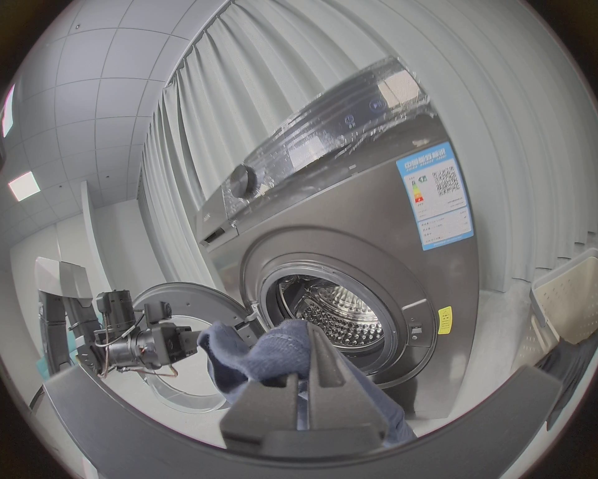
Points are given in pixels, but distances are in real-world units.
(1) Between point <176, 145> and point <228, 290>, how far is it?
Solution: 153.2 centimetres.
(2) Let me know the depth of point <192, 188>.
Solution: 118.0 centimetres.
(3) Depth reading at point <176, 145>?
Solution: 113.3 centimetres.
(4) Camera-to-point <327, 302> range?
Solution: 63.8 centimetres.
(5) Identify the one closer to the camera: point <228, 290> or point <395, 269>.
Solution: Point <395, 269>.
